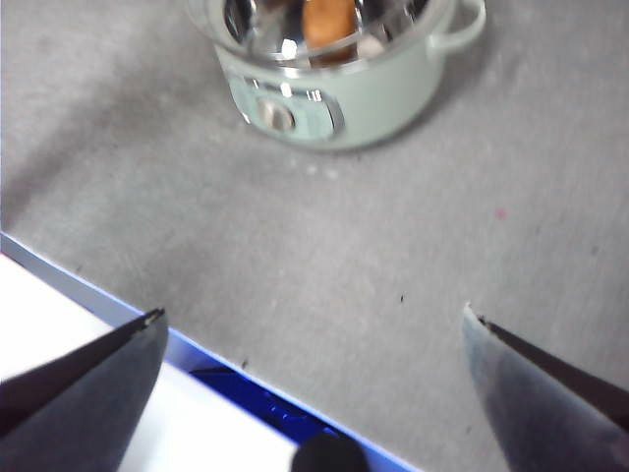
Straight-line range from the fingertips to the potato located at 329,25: 38.9 centimetres.
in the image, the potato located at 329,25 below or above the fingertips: Above.
